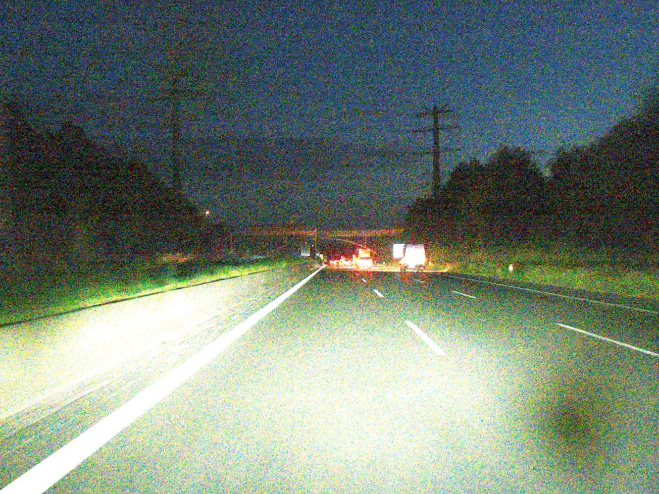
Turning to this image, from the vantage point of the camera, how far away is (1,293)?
911 centimetres

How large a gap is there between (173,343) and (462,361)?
5.39 metres

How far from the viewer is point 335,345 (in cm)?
1433

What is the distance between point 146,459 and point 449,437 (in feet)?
8.43

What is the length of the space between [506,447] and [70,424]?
396 cm

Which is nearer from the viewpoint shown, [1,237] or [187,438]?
[187,438]

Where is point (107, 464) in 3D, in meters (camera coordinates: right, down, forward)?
(-1.67, 1.57, 6.21)

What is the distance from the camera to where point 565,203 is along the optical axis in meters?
59.4

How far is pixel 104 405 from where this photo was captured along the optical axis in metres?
8.67

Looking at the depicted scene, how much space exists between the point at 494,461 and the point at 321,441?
1.48 meters

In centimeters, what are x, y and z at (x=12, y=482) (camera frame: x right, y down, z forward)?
(-219, 156, 572)

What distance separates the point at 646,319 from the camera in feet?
66.6

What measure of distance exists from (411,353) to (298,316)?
8.17 meters

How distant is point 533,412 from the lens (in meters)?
8.11

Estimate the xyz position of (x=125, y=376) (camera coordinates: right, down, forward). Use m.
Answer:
(-2.62, 1.60, 10.62)

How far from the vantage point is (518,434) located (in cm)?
714

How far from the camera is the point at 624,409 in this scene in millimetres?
8364

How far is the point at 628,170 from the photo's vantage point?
172ft

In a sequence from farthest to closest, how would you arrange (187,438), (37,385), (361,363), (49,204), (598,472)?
(49,204) → (361,363) → (37,385) → (187,438) → (598,472)

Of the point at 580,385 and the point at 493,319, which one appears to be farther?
the point at 493,319

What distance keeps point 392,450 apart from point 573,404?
9.56 ft

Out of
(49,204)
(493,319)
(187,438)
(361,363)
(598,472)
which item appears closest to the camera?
(598,472)

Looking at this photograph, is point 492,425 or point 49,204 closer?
point 492,425
